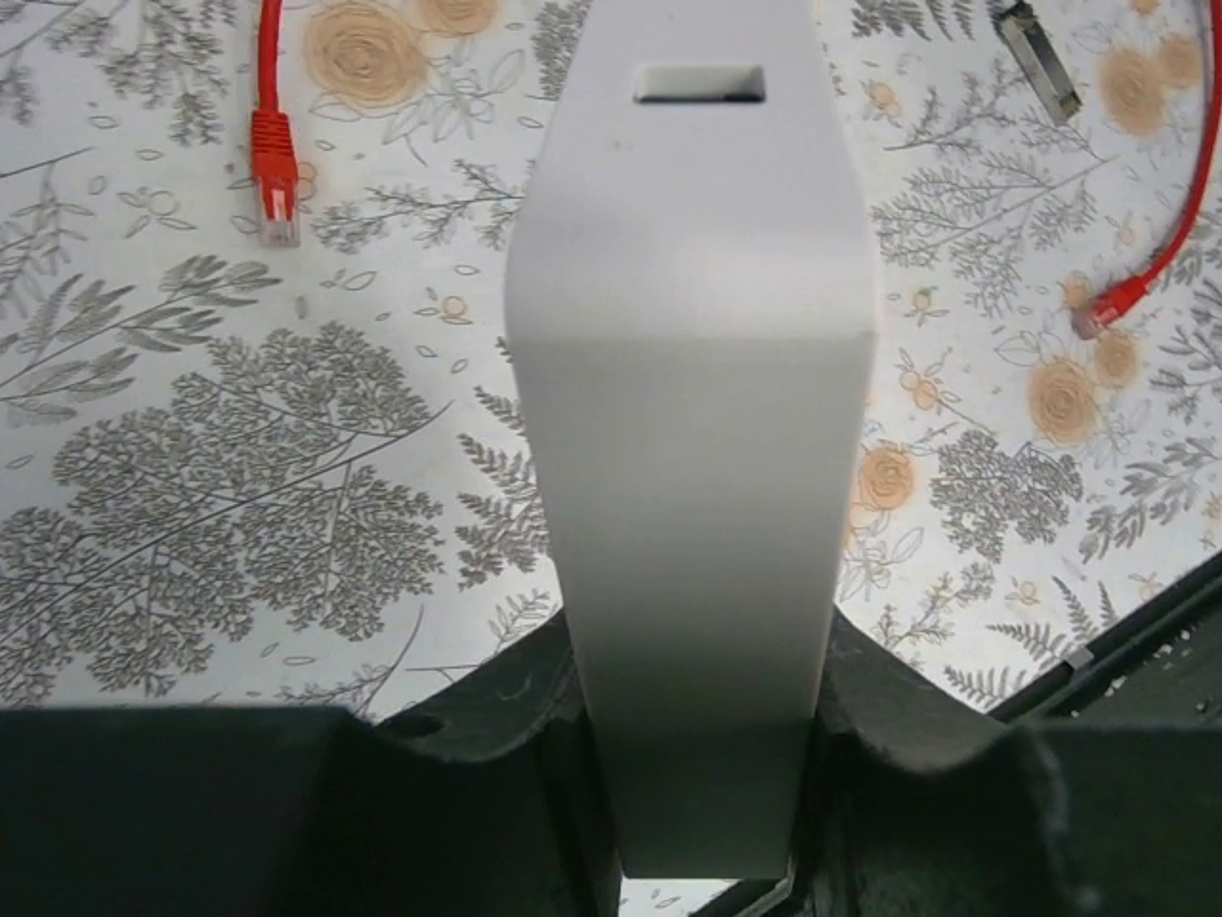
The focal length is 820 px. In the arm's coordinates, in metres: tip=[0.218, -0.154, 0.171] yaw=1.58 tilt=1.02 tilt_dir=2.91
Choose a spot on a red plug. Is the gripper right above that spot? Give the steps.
Red plug: pixel (275, 176)
Spot straight below the gripper: (549, 561)
Error right in the picture ≈ -0.095 m
Error up in the picture ≈ 0.125 m
Picture right, in the arm's axes = (cos(yaw), sin(yaw)) = (cos(1.58), sin(1.58)) = (-0.009, 1.000)
Picture up, in the arm's axes = (-sin(yaw), cos(yaw)) = (-1.000, -0.009)
Move = error right × picture right + error up × picture up = -0.095 × (-0.009, 1.000) + 0.125 × (-1.000, -0.009) = (-0.124, -0.096) m
Goal = tip + move = (0.218, -0.154) + (-0.124, -0.096) = (0.094, -0.250) m
Distance to move = √((-0.124)² + (-0.096)²) = 0.157 m
Lined up (within 0.02 m)? 0.157 ≥ 0.02, so no
